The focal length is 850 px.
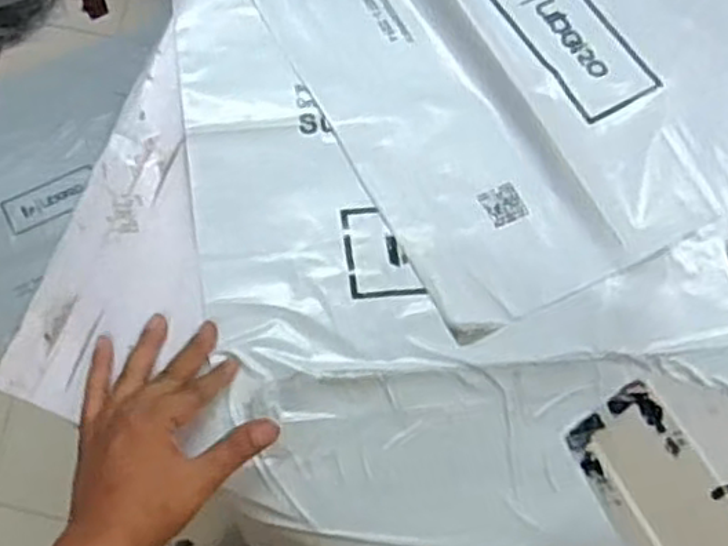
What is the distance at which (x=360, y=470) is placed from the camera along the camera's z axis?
0.603m

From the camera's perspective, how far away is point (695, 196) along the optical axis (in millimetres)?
731

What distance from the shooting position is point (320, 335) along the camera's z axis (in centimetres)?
62.9

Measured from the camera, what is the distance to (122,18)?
1.634 m

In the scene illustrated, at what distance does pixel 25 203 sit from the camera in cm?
151.0

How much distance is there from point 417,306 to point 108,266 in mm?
232

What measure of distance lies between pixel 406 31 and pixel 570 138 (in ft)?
0.514

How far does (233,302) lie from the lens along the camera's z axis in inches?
24.80

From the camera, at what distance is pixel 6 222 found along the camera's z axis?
1.494 metres

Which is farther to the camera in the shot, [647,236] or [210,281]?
[647,236]

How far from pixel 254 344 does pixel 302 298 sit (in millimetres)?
51

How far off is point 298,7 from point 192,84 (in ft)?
0.388

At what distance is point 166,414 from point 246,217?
6.96 inches

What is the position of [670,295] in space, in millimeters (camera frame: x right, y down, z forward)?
(219, 17, 696)

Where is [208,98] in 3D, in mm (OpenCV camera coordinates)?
(-126, -141, 675)

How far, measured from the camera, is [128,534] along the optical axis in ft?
1.642

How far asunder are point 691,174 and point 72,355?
19.74 inches

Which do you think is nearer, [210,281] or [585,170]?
[210,281]

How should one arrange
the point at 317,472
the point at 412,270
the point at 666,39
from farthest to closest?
the point at 666,39 → the point at 412,270 → the point at 317,472

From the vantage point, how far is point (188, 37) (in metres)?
0.697

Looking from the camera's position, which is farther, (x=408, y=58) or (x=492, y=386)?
(x=408, y=58)

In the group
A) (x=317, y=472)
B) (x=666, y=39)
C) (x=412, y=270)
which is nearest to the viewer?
(x=317, y=472)

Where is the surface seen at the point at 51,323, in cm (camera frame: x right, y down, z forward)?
(-23.3, 3.8, 60.5)
